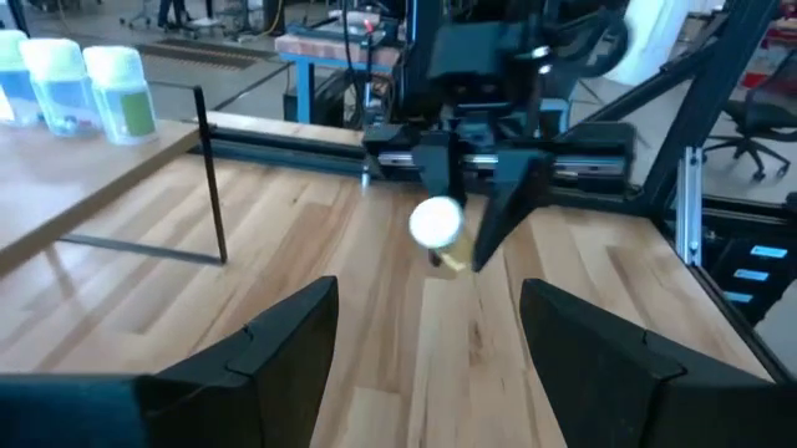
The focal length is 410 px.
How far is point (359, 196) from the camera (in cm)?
56.6
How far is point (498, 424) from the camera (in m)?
0.299
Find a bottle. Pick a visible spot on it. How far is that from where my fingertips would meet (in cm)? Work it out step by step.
Where the fingertips would meet: pixel (438, 297), depth ≈ 11.0 cm
Bottle: pixel (120, 87), depth ≈ 27.4 cm
Ahead = object depth - fingertip depth = 27.4 - 11.0 = 16.4 cm
Right of the fingertips ≈ -20.3 cm
Down from the fingertips ≈ -11.5 cm
Total distance = √(ahead² + right² + down²) = √(16.4² + (-20.3)² + (-11.5)²) = 28.5 cm
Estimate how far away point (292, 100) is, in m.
1.867
